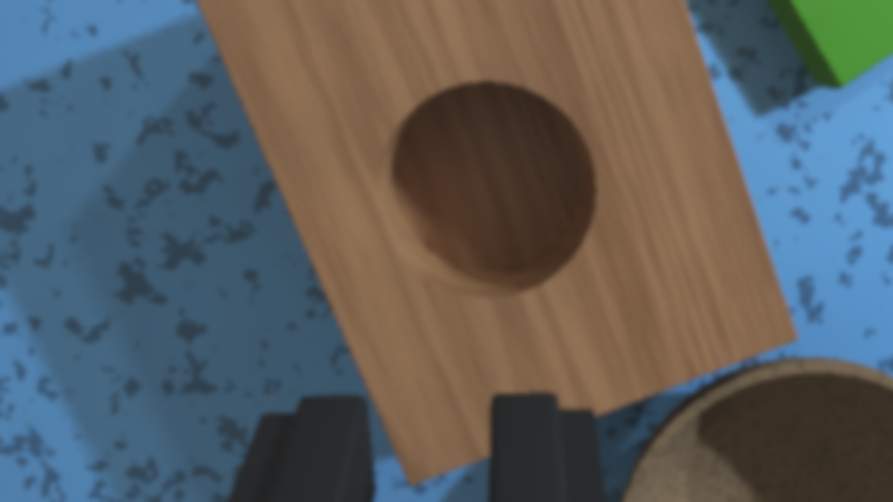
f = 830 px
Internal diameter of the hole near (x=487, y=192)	4.3cm
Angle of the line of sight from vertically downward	12°
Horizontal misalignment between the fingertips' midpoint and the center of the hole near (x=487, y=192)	2.6cm
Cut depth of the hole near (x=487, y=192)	2.5cm
